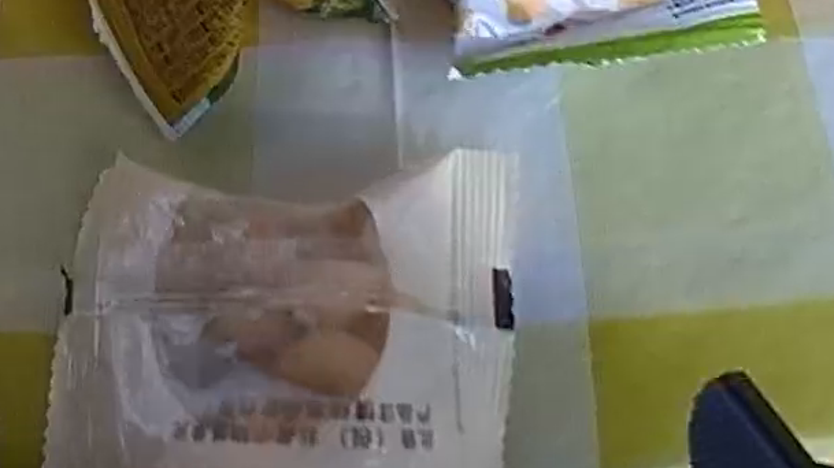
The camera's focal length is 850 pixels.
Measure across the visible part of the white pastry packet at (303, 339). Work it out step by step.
True size ≈ 7.6 cm
Edge pixels: (60, 331), (511, 347)
Size in the image = √((511 − 60)² + (347 − 331)²) = 451 px
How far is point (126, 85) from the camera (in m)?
0.160
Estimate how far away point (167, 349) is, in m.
0.126
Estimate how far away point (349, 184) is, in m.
0.150
